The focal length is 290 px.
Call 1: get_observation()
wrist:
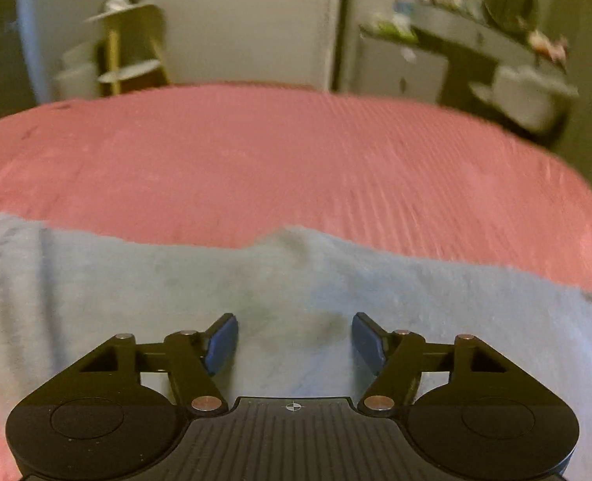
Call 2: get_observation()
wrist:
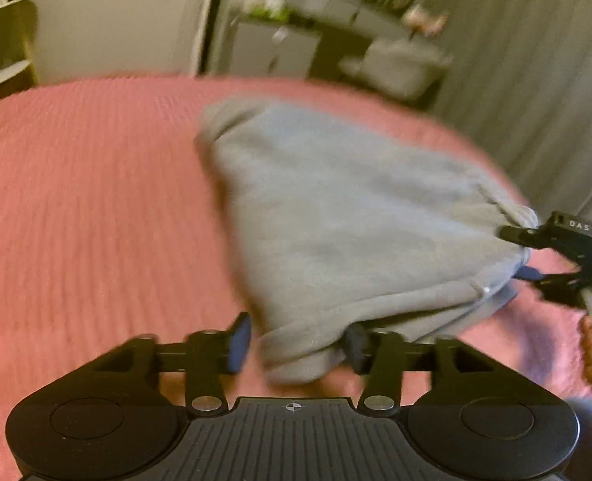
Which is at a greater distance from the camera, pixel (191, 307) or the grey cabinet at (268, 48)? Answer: The grey cabinet at (268, 48) is more distant.
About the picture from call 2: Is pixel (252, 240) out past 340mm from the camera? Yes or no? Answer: no
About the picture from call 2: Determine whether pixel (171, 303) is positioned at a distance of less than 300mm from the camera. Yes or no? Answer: yes
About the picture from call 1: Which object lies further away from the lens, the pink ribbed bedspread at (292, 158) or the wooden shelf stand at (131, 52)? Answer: That's the wooden shelf stand.
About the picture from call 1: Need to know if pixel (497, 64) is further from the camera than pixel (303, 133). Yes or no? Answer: yes
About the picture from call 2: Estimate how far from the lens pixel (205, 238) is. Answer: Depth: 203mm.
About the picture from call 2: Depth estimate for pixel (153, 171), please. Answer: Around 237mm.
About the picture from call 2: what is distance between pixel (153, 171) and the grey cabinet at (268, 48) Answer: ~1231mm
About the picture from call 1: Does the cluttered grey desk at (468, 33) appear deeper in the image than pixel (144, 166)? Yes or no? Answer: yes
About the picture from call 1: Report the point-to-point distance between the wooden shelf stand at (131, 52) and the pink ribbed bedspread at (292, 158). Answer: ~1871mm
